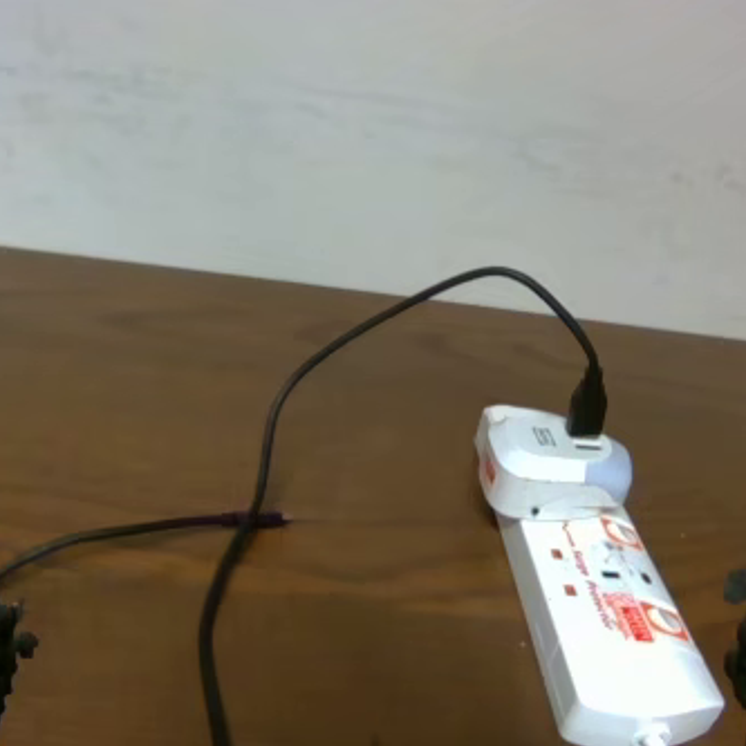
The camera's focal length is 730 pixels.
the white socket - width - 62 mm.
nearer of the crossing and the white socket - The white socket.
